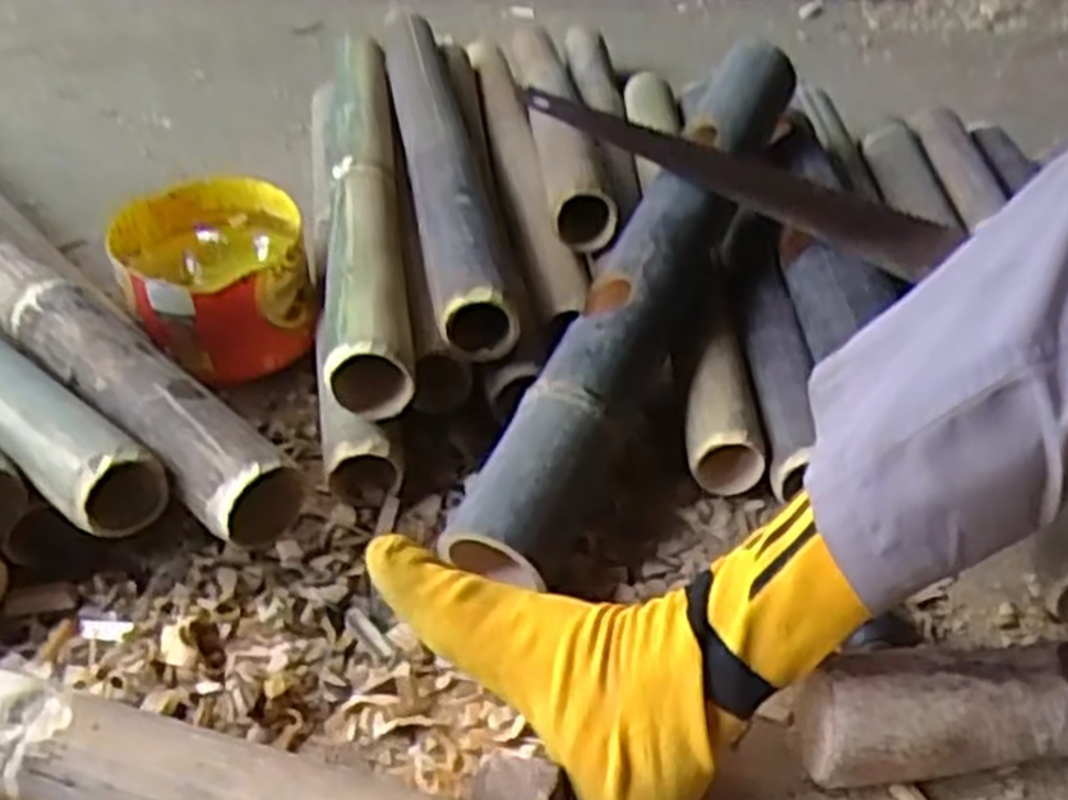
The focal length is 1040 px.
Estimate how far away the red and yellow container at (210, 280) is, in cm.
83.8
